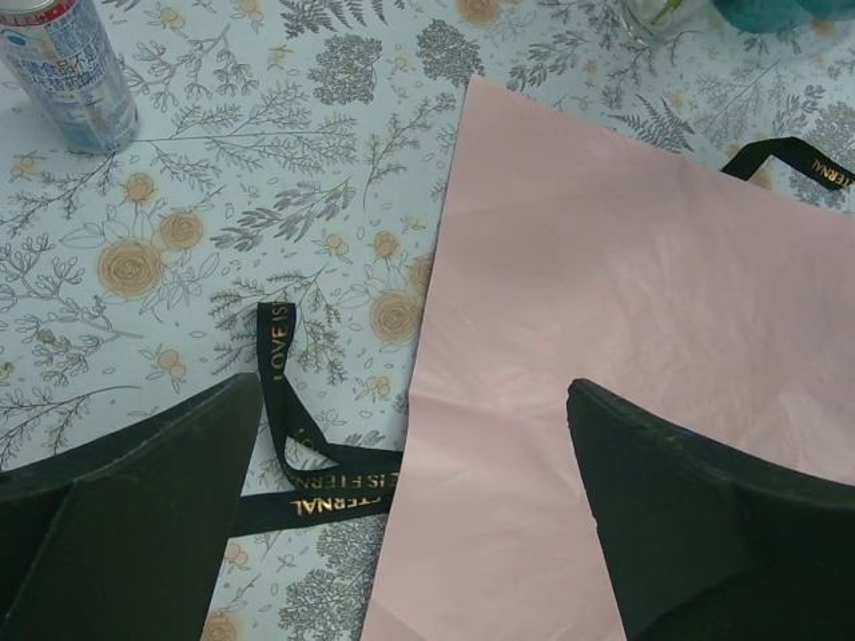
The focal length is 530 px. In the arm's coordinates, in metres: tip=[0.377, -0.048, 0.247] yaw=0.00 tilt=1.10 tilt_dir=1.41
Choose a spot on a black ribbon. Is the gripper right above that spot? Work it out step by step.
Black ribbon: pixel (354, 488)
Going straight down, the gripper lands at: (320, 412)
Gap right in the image ≈ 0.021 m
Gap up in the image ≈ -0.049 m
Image right, in the arm's axes = (cos(yaw), sin(yaw)) = (cos(0.00), sin(0.00)) = (1.000, 0.000)
Image up, in the arm's axes = (-sin(yaw), cos(yaw)) = (0.000, 1.000)
Move = gap right × image right + gap up × image up = 0.021 × (1.000, 0.000) + (-0.049) × (0.000, 1.000) = (0.021, -0.049) m
New position = tip + move = (0.377, -0.048) + (0.021, -0.049) = (0.398, -0.097) m
Distance to move = √(0.021² + (-0.049)²) = 0.053 m
Lined up (within 0.02 m)? 0.053 ≥ 0.02, so no
